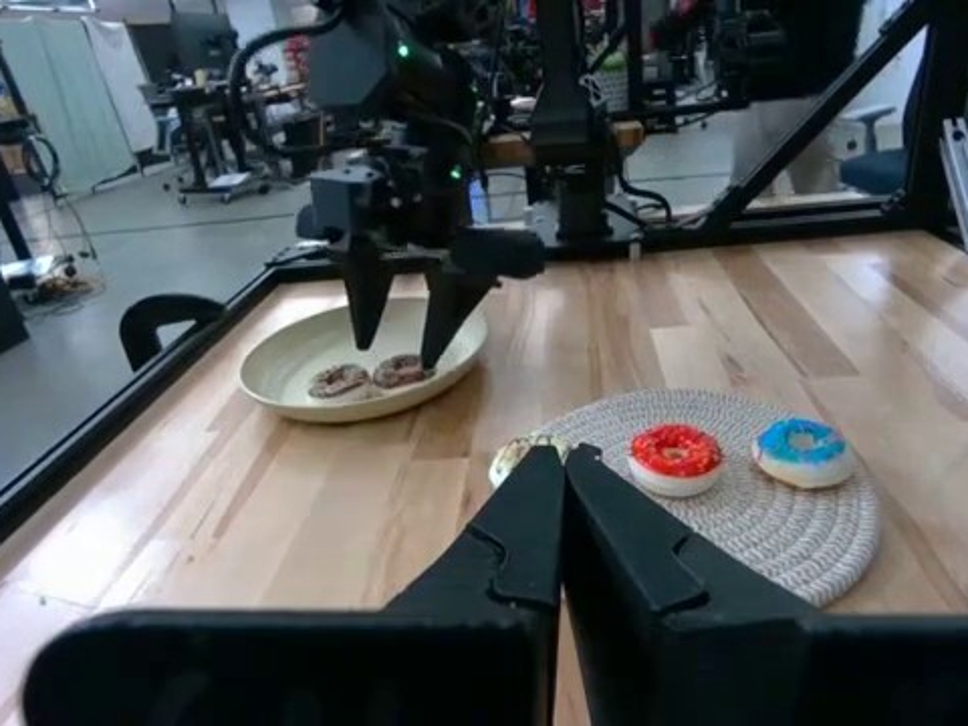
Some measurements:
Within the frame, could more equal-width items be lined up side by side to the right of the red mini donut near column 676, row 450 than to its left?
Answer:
No
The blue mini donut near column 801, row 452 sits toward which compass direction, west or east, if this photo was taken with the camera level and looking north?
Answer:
East
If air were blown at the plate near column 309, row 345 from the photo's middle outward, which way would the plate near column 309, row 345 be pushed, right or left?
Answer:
Left
